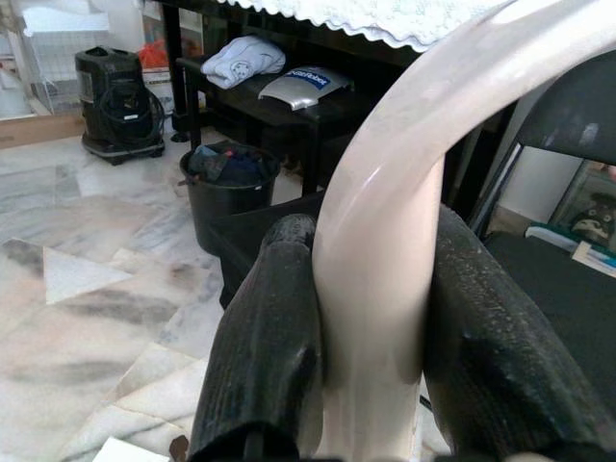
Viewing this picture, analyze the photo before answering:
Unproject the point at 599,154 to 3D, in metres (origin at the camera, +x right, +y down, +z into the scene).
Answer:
(0.437, -0.109, 0.586)

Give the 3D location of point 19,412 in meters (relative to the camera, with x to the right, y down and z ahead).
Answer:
(-0.575, 0.366, 0.745)

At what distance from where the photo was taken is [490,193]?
0.673m

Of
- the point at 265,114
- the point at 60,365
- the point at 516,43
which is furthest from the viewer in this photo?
the point at 265,114

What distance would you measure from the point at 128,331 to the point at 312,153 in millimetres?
645

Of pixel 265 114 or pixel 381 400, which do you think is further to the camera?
pixel 265 114

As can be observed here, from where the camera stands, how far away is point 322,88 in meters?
1.026

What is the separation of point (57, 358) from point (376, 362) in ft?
3.265

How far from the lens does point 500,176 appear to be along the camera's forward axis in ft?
2.155

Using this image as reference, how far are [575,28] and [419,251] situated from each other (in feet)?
0.168

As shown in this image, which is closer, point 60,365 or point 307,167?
point 60,365

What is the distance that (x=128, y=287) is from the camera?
1.008 metres

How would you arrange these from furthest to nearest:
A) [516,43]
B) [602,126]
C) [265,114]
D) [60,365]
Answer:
[265,114]
[60,365]
[602,126]
[516,43]

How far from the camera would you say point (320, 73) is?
1.062m

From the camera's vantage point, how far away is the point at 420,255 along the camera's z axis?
6.0cm

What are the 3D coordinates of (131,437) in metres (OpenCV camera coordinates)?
(-0.347, 0.404, 0.724)

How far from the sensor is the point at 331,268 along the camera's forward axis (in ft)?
0.209

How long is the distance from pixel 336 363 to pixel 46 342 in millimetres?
1028

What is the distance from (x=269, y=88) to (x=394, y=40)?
353 millimetres

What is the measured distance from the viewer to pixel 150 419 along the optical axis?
753 mm

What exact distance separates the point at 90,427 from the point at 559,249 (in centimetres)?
112.0

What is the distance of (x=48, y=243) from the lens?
1.113 m

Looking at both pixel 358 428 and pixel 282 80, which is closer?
pixel 358 428
